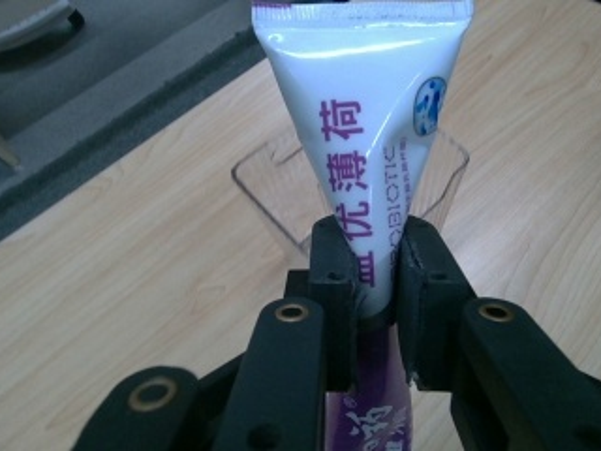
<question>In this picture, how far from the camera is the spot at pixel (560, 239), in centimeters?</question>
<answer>Around 29.8cm</answer>
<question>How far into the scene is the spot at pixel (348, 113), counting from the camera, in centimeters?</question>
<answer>Around 7.7cm</answer>
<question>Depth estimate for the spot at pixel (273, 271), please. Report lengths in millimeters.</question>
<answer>Around 331mm</answer>
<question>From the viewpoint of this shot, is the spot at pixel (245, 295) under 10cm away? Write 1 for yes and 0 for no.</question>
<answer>0</answer>
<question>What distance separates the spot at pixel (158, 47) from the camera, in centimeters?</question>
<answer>Around 149.4cm</answer>
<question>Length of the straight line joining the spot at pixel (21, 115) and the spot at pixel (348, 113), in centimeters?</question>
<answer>Around 169.3cm</answer>
